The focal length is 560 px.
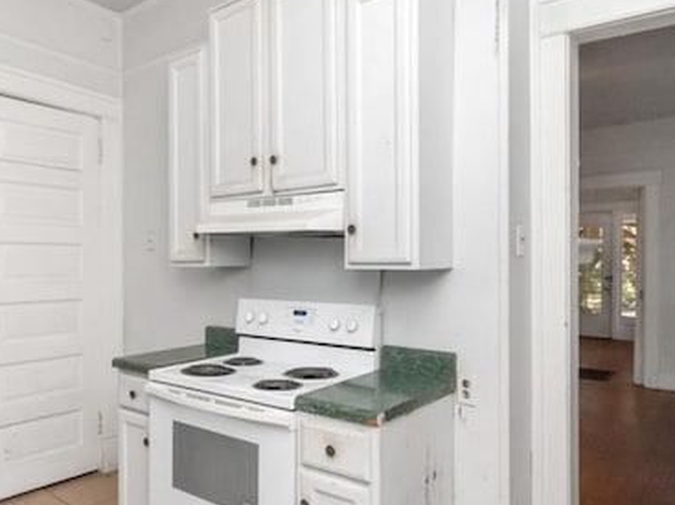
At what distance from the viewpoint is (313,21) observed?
2.09 metres

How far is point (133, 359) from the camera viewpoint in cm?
238

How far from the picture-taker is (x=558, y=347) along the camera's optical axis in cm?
215

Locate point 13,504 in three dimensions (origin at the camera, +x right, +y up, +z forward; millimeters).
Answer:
(-1704, -1329, 2669)

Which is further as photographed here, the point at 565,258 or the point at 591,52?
the point at 591,52

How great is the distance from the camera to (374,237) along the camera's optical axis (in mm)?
1953

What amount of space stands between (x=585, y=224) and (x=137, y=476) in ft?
29.1

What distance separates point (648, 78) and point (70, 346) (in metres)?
4.72

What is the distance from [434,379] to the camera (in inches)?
81.6

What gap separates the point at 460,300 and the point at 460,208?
331 mm

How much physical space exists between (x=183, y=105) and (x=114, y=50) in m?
1.12

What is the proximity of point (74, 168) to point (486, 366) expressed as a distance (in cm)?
246

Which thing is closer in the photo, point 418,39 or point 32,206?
point 418,39

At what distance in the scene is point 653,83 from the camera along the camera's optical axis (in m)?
4.99

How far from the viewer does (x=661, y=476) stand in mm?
3551

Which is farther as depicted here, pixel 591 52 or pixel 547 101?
pixel 591 52

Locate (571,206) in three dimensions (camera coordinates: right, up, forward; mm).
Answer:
(836, 162, 2195)

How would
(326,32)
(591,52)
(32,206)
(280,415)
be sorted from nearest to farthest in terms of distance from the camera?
1. (280,415)
2. (326,32)
3. (32,206)
4. (591,52)

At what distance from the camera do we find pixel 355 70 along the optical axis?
199cm

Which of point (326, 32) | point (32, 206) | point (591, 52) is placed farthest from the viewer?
point (591, 52)

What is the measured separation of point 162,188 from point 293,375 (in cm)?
153

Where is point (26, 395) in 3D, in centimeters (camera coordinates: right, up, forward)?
(-169, -78, 280)

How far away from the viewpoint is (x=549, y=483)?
2.17m
